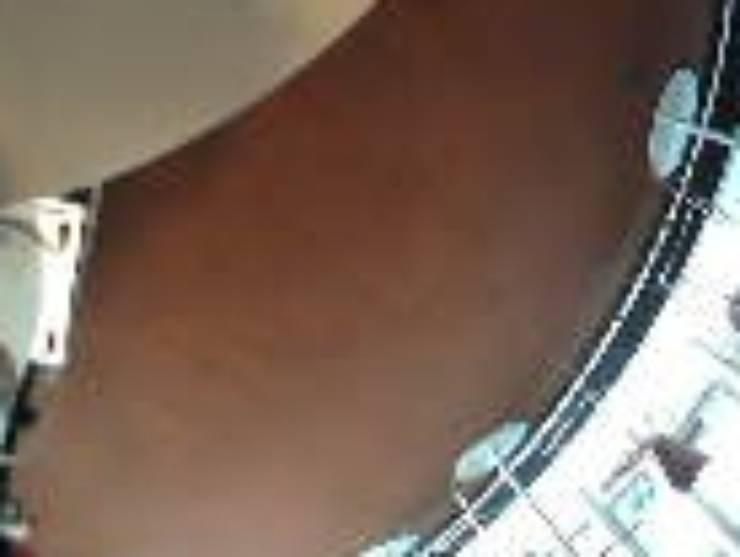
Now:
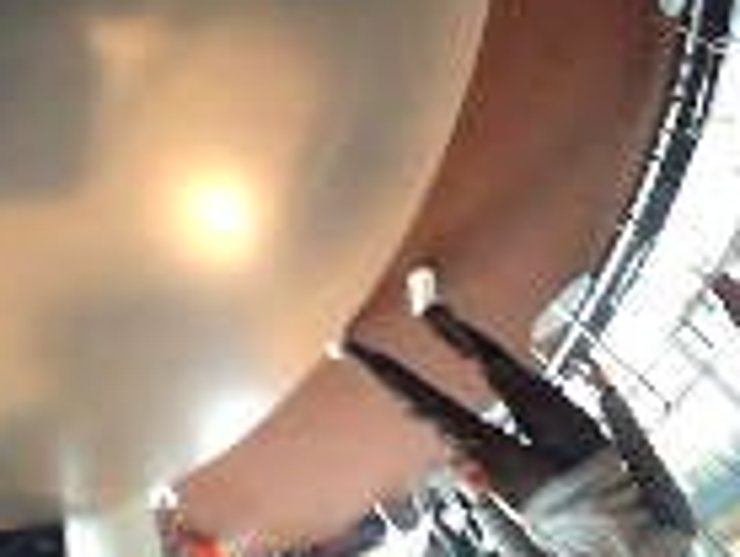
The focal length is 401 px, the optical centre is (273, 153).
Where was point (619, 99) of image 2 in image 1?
[594, 244]
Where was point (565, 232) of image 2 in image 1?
[514, 368]
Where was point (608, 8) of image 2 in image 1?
[601, 150]
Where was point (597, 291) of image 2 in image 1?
[533, 441]
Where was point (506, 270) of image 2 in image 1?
[448, 387]
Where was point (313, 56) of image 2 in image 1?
out of view
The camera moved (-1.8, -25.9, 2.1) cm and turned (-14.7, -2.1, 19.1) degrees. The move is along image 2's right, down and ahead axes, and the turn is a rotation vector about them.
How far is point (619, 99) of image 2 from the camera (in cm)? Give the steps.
Match in image 1: (594, 244)
Lens distortion: too large to triangulate
Depth ≈ 160.6 cm
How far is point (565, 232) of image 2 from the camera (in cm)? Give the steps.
Match in image 1: (514, 368)
Lens distortion: too large to triangulate
Depth ≈ 191.5 cm
